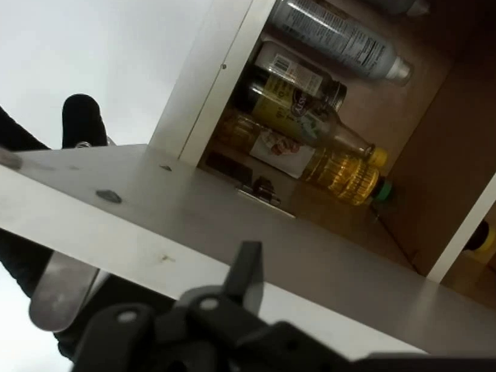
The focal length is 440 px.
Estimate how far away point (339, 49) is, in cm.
55.1
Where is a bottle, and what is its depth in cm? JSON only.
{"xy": [303, 14], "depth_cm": 53.1}
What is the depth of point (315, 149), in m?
0.620
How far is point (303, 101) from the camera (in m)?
0.563
